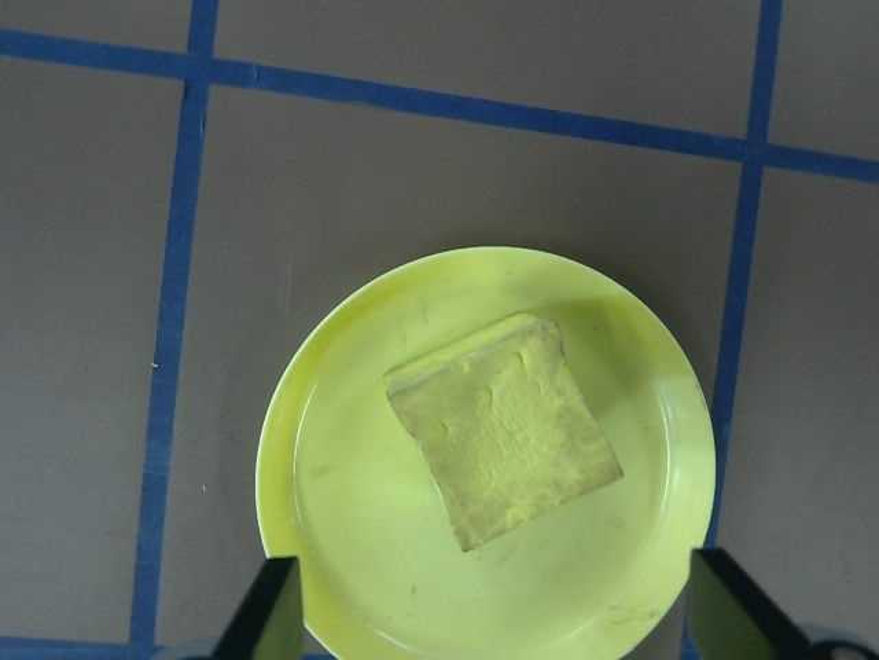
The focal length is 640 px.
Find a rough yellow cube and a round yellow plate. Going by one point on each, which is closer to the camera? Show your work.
Rough yellow cube: pixel (500, 431), depth ≈ 20.9 cm
Round yellow plate: pixel (330, 550), depth ≈ 26.0 cm
Compare the depths: 20.9 < 26.0
Closer: rough yellow cube
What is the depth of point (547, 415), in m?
0.21
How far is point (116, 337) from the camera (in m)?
0.25
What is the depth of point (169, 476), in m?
0.26
